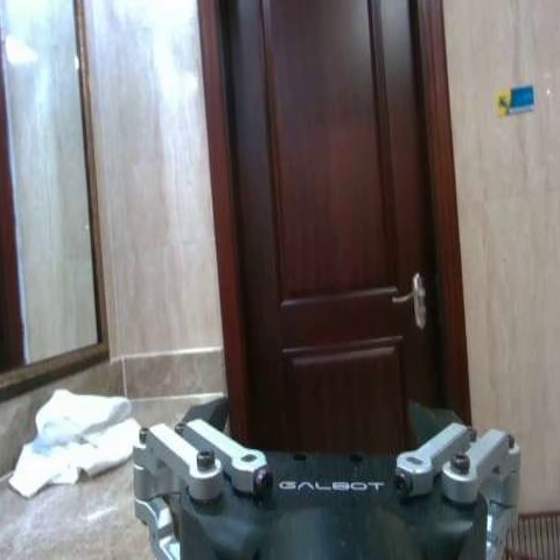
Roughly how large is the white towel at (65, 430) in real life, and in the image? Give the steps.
True size ≈ 19.0 cm
Opposite edges: (52, 397), (81, 471)
Apparent size = √((81 − 52)² + (471 − 397)²) = 79 px
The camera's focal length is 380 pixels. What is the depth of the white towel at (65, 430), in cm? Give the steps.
Distance = focal length × true size / apparent size = 380 × 19.0 / 79 = 91.4 cm
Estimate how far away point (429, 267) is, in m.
1.410
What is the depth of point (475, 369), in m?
1.314
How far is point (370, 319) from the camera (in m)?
1.439
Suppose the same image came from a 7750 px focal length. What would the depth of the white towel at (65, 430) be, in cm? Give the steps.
Distance = focal length × true size / apparent size = 7750 × 19.0 / 79 = 1863.9 cm
